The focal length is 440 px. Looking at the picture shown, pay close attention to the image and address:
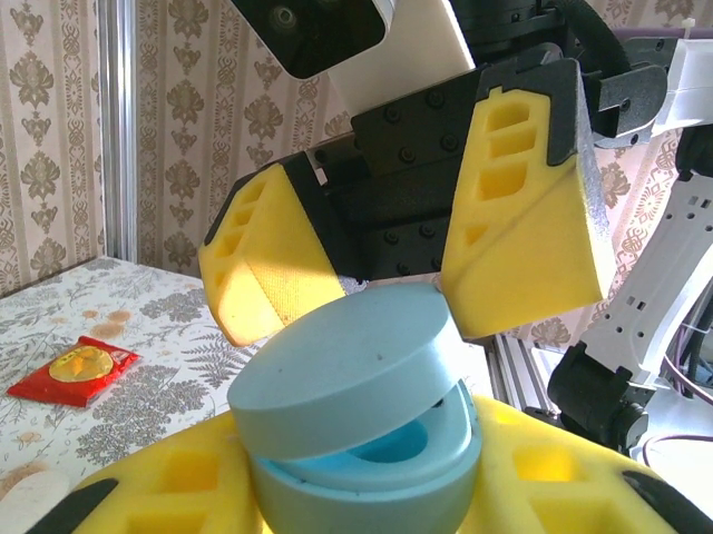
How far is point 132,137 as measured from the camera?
76.6 cm

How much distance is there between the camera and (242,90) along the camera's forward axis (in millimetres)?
716

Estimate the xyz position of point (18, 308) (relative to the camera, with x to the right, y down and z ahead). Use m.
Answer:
(-0.473, 0.057, 0.594)

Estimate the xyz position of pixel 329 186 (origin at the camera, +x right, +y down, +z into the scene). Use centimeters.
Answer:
(-1.3, -3.5, 18.5)

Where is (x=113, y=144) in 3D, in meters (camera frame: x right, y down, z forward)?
(-0.432, -0.216, 0.752)

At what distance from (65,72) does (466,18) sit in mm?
703

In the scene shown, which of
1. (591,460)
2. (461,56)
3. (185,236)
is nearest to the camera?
(591,460)

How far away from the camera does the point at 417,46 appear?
0.137 m

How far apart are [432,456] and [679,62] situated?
0.309 metres

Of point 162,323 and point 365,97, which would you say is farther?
point 162,323

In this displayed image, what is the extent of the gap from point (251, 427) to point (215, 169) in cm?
77.2

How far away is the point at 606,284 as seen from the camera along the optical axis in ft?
0.303

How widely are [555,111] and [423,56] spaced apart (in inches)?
2.28

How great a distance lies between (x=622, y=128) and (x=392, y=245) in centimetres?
14.5

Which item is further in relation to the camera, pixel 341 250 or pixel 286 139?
pixel 286 139

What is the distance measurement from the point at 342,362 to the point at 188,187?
0.804 m

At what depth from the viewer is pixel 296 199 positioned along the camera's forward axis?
15.8 centimetres

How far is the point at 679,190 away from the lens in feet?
1.300

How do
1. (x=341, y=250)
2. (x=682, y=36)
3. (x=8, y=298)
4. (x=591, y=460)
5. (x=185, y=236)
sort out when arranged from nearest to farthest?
(x=591, y=460), (x=341, y=250), (x=682, y=36), (x=8, y=298), (x=185, y=236)

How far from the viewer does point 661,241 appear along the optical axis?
0.401 m

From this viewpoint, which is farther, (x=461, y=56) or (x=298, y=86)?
(x=298, y=86)

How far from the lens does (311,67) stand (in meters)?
0.139

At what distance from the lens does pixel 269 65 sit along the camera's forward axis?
69.5cm
